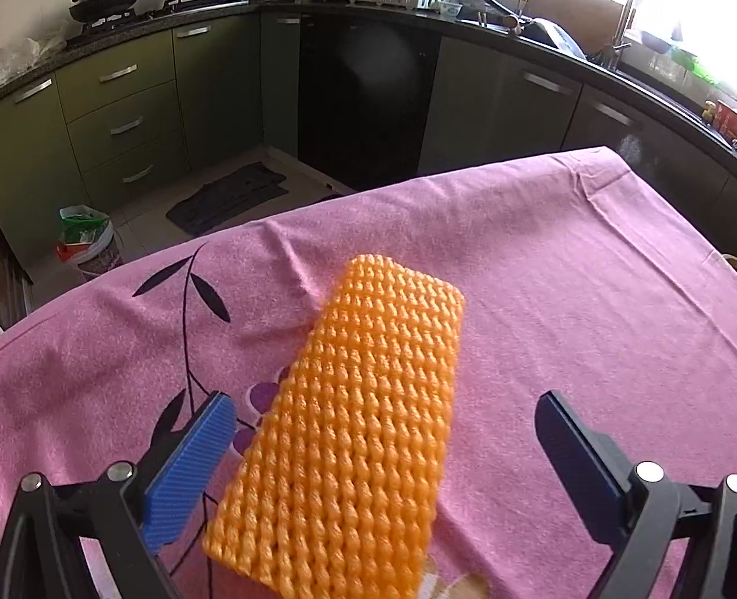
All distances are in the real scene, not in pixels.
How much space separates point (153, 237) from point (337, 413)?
144.2 cm

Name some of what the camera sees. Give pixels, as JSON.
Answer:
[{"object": "sink faucet", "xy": [629, 6]}, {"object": "orange foam net", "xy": [353, 421]}]

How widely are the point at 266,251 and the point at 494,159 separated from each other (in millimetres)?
912

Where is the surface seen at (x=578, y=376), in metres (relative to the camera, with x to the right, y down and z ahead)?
(0.109, 0.040, 0.164)

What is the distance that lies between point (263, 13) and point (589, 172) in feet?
4.89

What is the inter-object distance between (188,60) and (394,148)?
900 millimetres

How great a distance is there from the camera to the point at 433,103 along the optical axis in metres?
0.94

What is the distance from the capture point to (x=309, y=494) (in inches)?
3.88

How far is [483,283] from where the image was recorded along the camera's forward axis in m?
0.20

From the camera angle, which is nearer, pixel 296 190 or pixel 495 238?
pixel 495 238

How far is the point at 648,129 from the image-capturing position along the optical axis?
0.56 meters

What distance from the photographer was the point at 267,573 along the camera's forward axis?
79 millimetres

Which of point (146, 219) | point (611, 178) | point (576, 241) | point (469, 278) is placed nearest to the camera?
point (469, 278)

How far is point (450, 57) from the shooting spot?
2.640 ft

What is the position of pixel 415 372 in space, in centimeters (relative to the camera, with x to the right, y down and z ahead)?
(1.7, 2.6, 12.9)

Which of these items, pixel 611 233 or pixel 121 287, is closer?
pixel 121 287

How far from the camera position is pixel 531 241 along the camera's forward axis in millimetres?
233

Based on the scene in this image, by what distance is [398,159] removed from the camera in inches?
45.24
